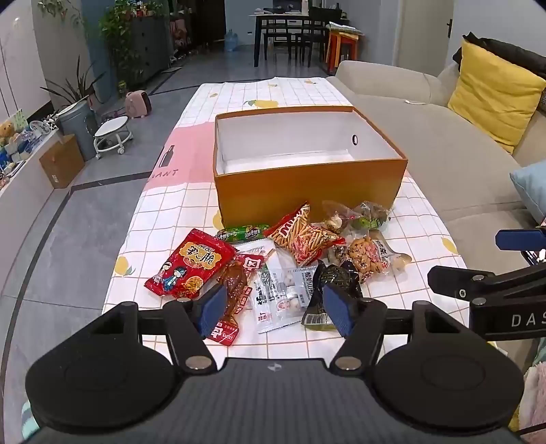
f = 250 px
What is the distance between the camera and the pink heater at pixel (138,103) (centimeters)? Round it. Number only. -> 169
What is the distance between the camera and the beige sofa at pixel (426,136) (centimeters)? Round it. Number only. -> 65
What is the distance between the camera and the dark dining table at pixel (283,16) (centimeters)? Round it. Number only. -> 239
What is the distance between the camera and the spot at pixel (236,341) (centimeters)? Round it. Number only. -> 29
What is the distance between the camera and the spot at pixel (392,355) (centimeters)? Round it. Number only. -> 6
